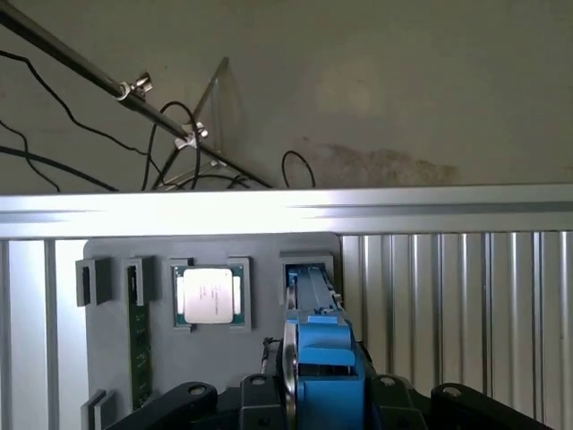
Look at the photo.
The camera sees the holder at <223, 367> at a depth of 28 cm.
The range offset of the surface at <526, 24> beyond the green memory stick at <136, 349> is 85 cm.
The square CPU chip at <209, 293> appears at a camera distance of 27 cm.
